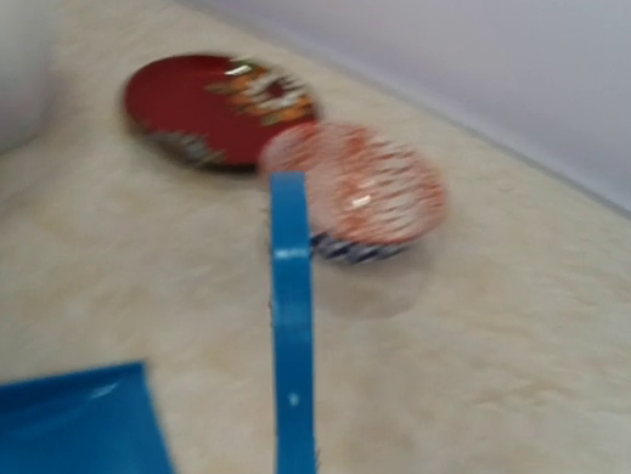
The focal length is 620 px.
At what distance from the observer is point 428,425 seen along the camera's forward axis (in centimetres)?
33.4

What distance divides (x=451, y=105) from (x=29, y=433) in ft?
1.548

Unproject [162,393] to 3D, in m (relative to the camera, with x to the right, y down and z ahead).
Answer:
(-0.080, 0.082, 0.312)

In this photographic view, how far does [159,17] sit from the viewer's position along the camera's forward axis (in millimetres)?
611

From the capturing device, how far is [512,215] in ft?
1.601

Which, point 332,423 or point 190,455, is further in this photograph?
point 332,423

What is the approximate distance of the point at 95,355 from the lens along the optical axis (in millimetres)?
319

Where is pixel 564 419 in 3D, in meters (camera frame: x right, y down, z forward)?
(0.152, 0.110, 0.354)

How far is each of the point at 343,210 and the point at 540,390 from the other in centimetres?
17.7

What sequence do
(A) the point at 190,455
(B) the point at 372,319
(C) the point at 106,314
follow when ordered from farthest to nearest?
(B) the point at 372,319 → (C) the point at 106,314 → (A) the point at 190,455

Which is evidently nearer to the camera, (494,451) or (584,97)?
(494,451)

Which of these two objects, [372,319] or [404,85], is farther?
[404,85]

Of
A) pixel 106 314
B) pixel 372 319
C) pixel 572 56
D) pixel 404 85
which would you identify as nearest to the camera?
pixel 106 314

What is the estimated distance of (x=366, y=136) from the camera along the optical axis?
16.95 inches

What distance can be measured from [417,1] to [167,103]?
0.820ft

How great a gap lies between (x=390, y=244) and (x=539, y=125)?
28.6 centimetres

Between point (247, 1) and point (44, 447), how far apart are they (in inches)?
20.20

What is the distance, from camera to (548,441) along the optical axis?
34.1cm

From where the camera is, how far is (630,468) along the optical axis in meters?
0.338

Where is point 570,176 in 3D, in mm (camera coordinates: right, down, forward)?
(242, -57, 566)

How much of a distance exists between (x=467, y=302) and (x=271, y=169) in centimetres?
15.6

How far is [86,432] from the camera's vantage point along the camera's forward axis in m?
0.285

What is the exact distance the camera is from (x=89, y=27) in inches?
22.49
